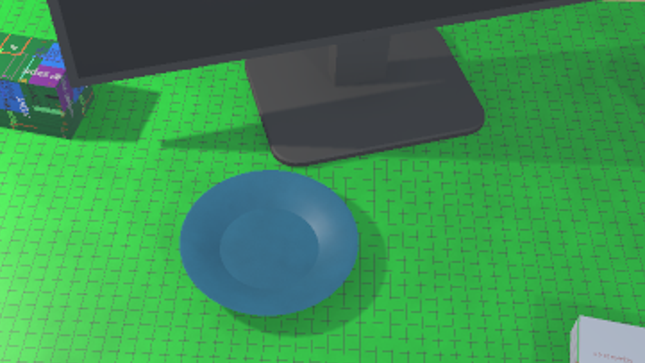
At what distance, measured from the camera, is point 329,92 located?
2.773 ft

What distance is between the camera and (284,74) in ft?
2.82

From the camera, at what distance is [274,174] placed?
763 mm

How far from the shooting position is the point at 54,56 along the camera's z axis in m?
0.78

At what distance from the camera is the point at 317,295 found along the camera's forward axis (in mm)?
681

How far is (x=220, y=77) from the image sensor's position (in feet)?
2.85

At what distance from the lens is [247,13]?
735 millimetres

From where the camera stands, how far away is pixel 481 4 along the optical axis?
0.81 meters
